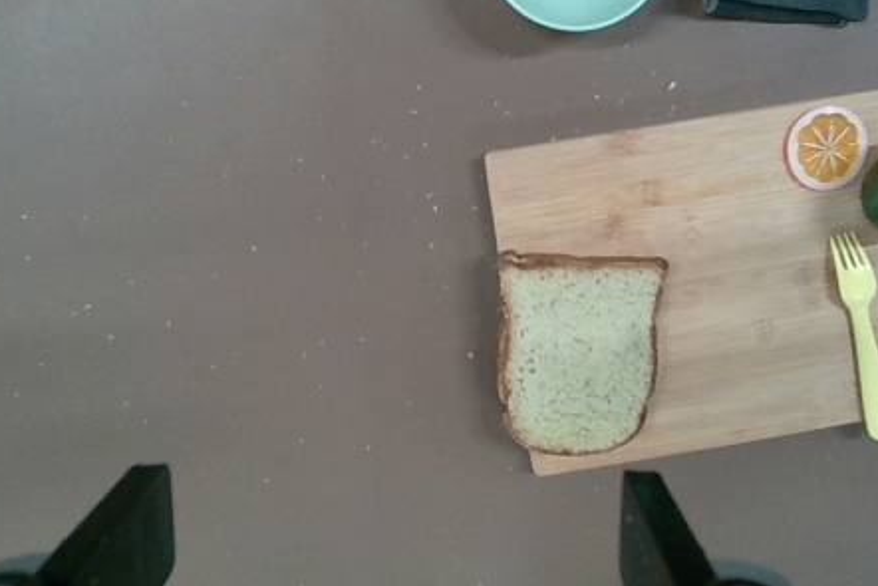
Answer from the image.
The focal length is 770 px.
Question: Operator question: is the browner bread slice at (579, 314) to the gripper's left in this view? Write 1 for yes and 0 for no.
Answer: 0

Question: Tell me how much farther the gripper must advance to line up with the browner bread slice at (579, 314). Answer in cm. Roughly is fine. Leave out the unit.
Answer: 35

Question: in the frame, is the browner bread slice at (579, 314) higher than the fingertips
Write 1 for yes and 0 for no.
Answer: 1

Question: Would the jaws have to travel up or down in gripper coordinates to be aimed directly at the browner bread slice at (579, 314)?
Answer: down

